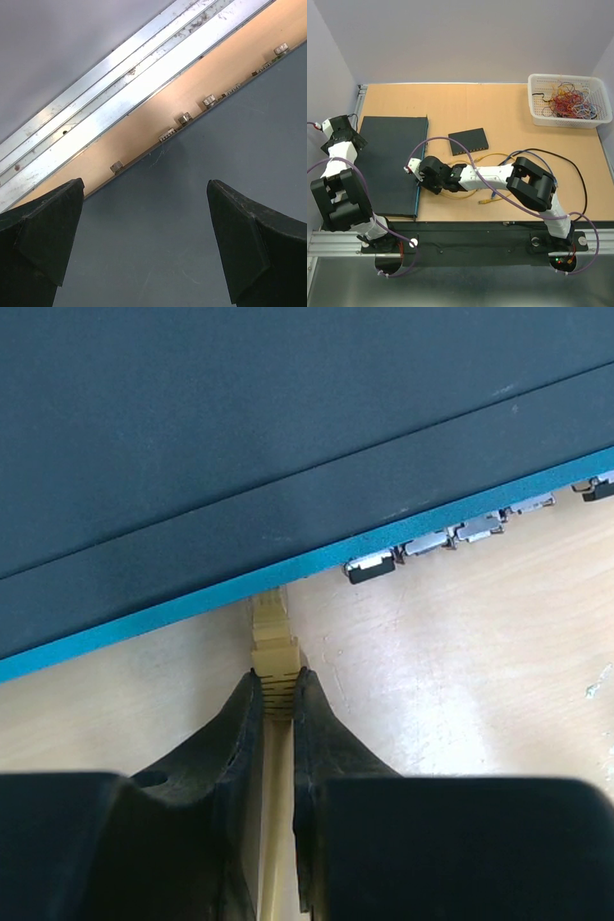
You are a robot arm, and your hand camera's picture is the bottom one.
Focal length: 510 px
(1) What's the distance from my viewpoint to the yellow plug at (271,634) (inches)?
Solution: I'd say 5.4 inches.
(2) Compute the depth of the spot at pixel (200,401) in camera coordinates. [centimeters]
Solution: It's roughly 9.9 centimeters from the lens.
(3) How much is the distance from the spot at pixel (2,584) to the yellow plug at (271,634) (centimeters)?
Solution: roughly 6.4 centimeters
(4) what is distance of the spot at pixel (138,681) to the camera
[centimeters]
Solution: 14.9 centimeters, roughly.
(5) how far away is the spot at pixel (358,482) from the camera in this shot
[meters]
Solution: Maybe 0.103 meters.
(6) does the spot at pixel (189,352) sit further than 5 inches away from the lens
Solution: No.
